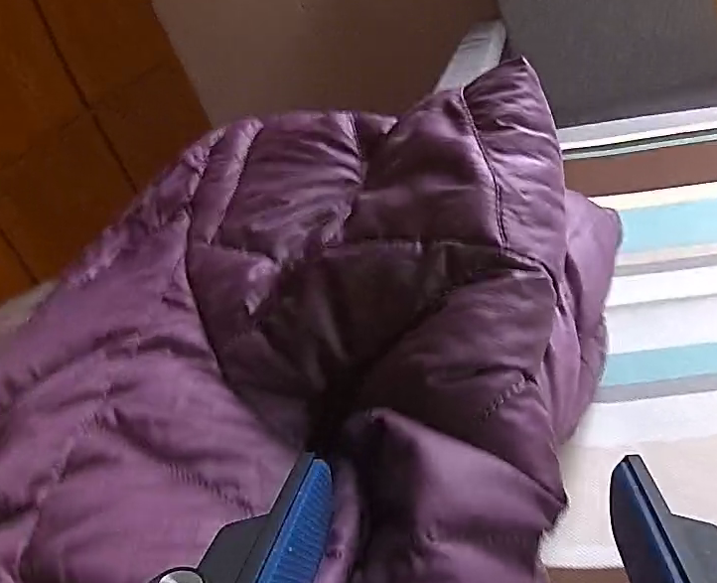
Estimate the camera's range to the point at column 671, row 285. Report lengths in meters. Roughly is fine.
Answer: 0.2 m or so.
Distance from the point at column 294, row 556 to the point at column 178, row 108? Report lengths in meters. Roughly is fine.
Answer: The distance is about 1.7 m.
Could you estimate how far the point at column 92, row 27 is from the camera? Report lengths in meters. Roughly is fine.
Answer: It's roughly 1.4 m from the lens.
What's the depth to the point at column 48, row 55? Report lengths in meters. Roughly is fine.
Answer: Around 1.3 m.
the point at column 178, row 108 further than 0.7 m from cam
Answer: yes
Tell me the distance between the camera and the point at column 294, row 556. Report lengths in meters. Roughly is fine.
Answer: That's 0.1 m.
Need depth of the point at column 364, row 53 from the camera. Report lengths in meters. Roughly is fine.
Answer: Around 1.3 m.
